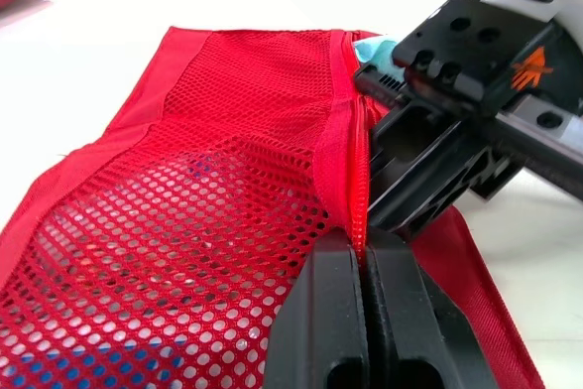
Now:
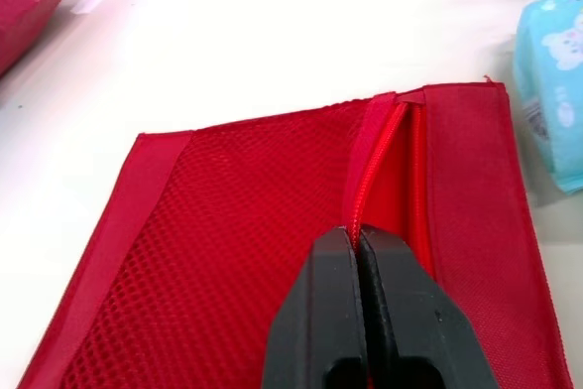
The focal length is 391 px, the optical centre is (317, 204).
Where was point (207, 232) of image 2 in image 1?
[175, 112]
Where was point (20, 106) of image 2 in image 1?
out of view
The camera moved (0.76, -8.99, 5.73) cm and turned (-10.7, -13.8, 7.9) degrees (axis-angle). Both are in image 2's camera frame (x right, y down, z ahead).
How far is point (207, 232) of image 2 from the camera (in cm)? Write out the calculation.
Same point in image 1: (175, 112)
Lens distortion: small
With the camera's turn undone = (175, 112) rotated by (10.7, 13.8, -7.9) degrees = (254, 53)
Parallax in y = 53 − 232 = -179 px
Pixels from centre = 53 − 204 = -151 px
Depth = (focal length × move down − pixels from centre × move ahead) / parallax = (391 × (-8.99) − (-151) × 5.73) / (-179) = (-3515.09 − (-865.23)) / (-179) = -2649.86 / (-179) = 14.8 cm
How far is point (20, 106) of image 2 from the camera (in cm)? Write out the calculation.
Same point in image 1: out of view, so can't triangulate
Estimated depth ≈ 28.0 cm
